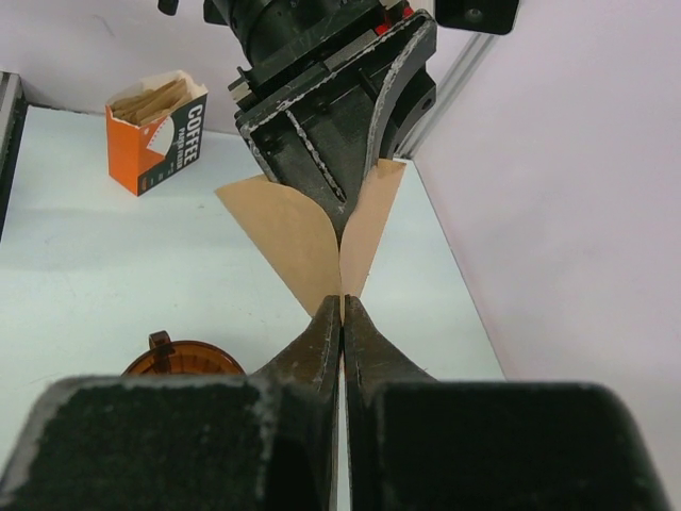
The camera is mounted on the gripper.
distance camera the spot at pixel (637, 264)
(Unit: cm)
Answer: About 52.7 cm from the camera.
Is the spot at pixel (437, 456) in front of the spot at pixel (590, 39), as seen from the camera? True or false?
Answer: True.
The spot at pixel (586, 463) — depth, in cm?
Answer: That's 3.0 cm.
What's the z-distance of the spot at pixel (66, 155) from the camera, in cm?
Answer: 59.0 cm.
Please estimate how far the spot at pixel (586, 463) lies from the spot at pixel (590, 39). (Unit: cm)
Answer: About 72.9 cm.
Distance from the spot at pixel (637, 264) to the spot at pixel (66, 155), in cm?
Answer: Around 79.2 cm, point to point.
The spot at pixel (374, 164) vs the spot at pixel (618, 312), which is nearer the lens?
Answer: It looks like the spot at pixel (374, 164) is nearer.
